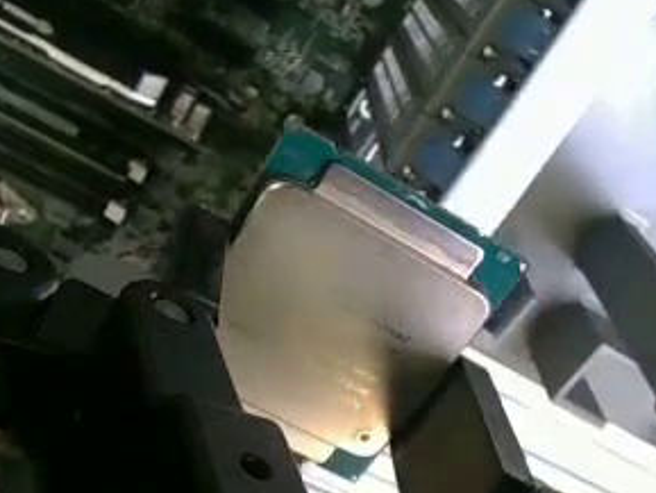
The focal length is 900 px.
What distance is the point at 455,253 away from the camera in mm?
139

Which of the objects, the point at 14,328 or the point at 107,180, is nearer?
the point at 14,328

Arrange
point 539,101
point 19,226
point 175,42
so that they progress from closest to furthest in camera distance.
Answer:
1. point 539,101
2. point 175,42
3. point 19,226

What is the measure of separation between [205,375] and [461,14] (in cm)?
20.8

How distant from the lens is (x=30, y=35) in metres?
0.290

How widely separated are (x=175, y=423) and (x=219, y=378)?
14mm

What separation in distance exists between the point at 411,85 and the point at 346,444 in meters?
0.165

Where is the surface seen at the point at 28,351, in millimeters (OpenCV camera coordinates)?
(-33, 12, 98)

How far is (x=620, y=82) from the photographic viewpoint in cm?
39.3

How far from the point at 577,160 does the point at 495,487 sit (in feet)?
1.001

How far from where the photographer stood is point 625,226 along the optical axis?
0.408 m

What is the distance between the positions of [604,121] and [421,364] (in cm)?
28.4

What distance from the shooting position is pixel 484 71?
0.838ft

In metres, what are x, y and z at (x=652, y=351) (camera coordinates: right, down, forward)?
(0.122, 0.040, 0.338)

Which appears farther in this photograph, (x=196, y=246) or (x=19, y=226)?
(x=19, y=226)

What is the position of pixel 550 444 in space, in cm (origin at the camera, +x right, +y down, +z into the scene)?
(12.0, 10.7, 47.8)

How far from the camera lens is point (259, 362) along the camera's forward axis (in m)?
0.145

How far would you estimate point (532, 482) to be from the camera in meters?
0.122

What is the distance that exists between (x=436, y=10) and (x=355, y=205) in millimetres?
191

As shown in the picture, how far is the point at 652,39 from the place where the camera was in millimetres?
386

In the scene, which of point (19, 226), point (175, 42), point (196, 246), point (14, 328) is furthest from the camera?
point (19, 226)

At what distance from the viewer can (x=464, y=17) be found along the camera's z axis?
277 millimetres
